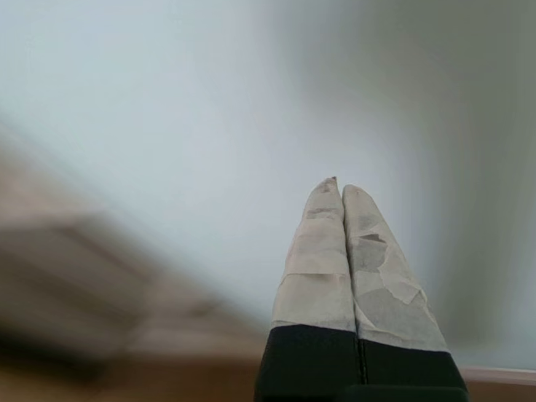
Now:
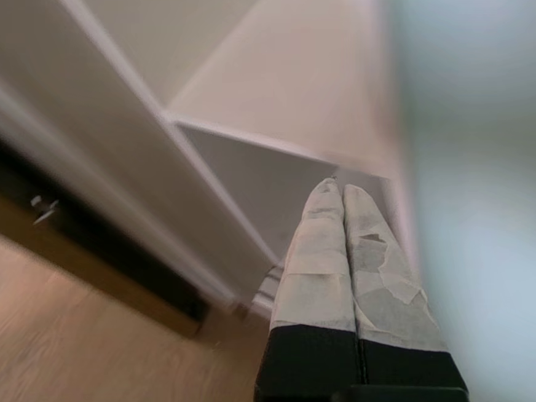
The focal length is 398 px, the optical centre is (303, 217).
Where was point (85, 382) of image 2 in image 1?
out of view
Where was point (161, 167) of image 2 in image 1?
[2, 265]
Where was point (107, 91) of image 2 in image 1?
out of view
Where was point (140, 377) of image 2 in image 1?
out of view
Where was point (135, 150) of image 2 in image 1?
out of view
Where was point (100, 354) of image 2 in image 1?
out of view
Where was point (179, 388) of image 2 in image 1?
out of view
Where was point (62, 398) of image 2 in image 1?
out of view
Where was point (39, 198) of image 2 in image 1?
out of view
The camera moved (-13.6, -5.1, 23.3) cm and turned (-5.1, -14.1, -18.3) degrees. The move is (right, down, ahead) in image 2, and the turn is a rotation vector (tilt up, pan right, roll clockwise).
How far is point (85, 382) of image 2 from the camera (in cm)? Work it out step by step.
Same point in image 1: out of view, so can't triangulate
Depth by eye ≈ 95.0 cm
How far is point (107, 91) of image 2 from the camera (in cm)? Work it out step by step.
Same point in image 1: out of view, so can't triangulate
Depth by eye ≈ 46.9 cm
